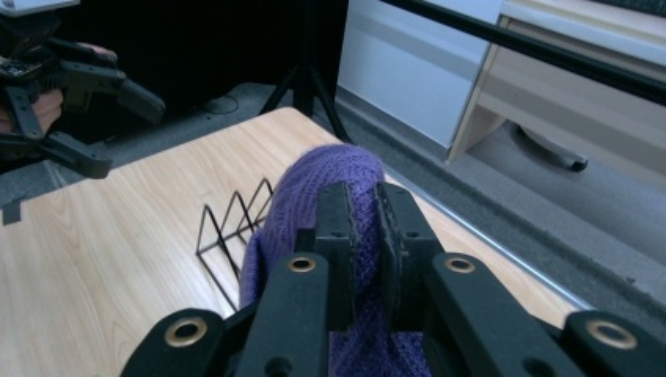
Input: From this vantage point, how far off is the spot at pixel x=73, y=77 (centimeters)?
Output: About 28.4 centimeters
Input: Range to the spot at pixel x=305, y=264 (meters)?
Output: About 0.071 meters
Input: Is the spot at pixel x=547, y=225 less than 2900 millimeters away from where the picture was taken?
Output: Yep
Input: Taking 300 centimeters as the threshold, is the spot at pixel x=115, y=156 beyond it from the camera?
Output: Nope
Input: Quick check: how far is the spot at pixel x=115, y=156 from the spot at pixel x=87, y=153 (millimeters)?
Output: About 1466 millimeters
